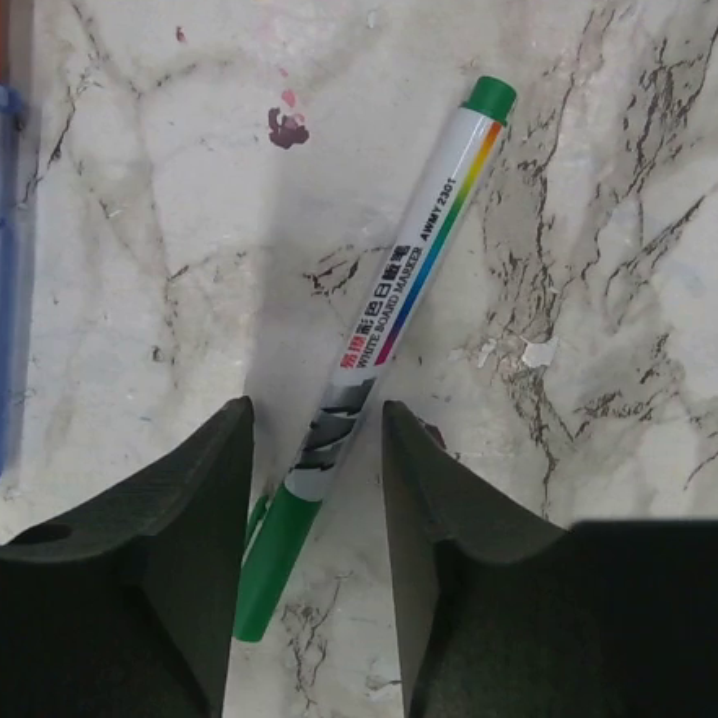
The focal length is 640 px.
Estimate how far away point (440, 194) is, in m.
0.139
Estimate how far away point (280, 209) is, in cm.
14.3
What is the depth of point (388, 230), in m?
0.143
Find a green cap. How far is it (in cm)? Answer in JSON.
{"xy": [494, 98], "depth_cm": 13.2}
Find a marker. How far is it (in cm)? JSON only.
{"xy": [458, 163], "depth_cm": 13.7}
